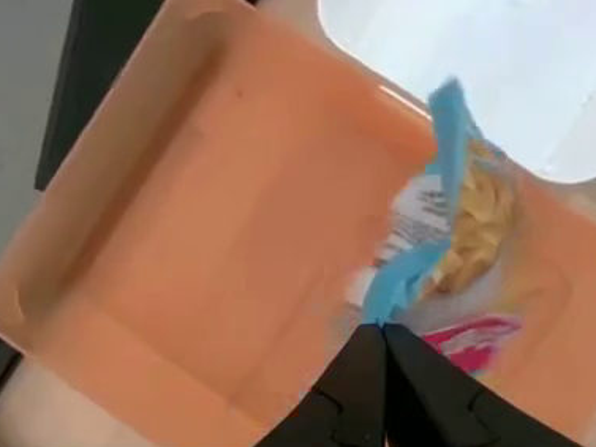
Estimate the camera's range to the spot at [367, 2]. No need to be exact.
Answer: about 274 millimetres
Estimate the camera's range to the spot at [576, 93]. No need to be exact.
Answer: about 269 millimetres
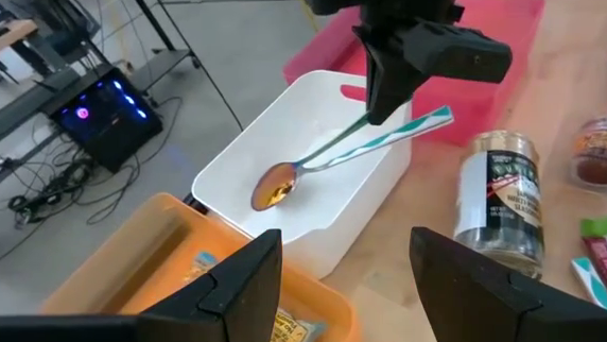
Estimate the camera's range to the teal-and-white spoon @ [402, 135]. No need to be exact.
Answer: about 291 millimetres
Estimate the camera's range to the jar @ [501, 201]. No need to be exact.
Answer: about 233 millimetres
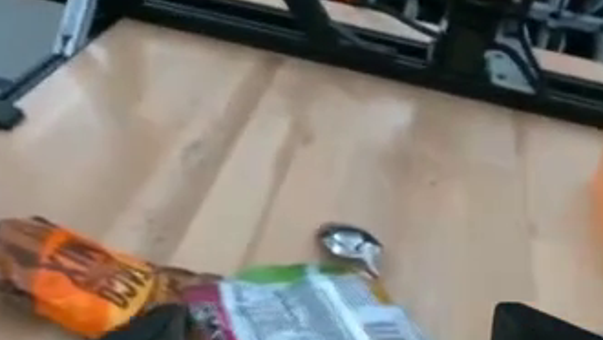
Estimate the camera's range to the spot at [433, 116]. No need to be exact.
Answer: about 573 millimetres
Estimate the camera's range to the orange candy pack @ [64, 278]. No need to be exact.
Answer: about 304 millimetres
